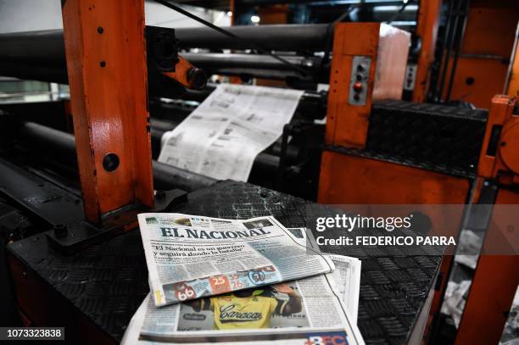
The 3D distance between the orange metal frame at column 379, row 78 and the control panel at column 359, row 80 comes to 10 cm.
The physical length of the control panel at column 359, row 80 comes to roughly 19 cm.
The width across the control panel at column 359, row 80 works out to 7 cm.
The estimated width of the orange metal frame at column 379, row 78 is 30 cm.
